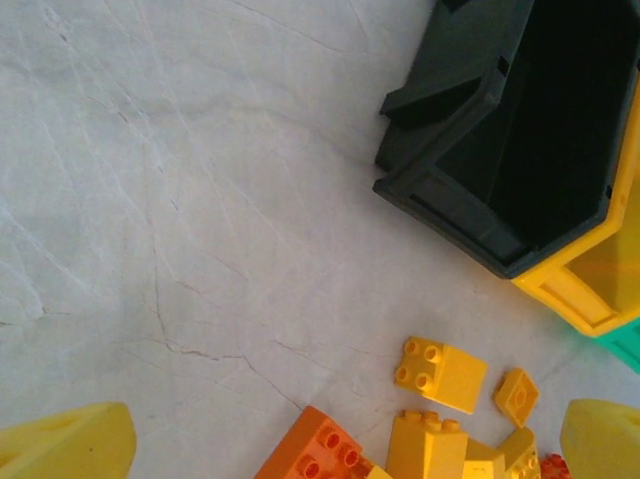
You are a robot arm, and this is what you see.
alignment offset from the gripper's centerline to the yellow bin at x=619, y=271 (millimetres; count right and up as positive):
215, -80
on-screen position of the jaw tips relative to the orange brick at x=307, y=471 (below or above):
above
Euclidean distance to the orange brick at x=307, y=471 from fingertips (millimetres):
128
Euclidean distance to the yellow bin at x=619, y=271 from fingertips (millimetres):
322
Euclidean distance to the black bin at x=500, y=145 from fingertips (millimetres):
268
